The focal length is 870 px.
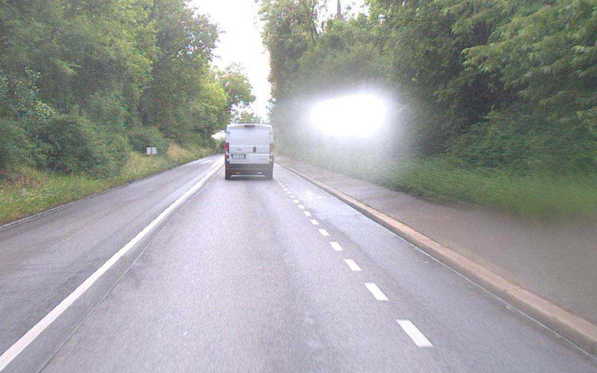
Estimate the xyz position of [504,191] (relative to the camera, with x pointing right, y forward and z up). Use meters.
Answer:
(3.54, 15.21, -0.08)

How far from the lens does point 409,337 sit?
22.8 feet

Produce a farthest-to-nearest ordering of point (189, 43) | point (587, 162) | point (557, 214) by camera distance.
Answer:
point (189, 43) → point (587, 162) → point (557, 214)

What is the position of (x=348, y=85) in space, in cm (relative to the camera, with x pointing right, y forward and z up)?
(190, 3306, 366)

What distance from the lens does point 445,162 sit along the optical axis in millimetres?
22003

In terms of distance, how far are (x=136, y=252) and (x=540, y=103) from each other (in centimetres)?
774

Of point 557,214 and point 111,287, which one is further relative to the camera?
point 557,214

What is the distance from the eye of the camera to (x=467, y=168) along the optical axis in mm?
19647

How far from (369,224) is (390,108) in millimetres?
14835

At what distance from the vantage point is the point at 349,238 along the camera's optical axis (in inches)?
547

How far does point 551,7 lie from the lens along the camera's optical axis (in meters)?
13.1

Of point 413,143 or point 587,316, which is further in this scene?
point 413,143

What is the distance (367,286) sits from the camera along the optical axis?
369 inches

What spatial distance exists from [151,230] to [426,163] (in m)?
10.3

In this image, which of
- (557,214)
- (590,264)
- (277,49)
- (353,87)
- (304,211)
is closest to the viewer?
(590,264)

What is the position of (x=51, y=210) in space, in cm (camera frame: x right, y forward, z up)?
(-634, 2235, -60)

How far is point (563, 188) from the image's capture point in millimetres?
12997

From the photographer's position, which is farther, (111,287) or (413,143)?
(413,143)

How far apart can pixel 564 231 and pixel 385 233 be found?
3.17m

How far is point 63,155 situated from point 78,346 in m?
25.4

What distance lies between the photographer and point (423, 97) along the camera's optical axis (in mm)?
24838

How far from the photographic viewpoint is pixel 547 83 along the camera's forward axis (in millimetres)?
14524

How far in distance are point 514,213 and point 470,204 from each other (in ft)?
9.16
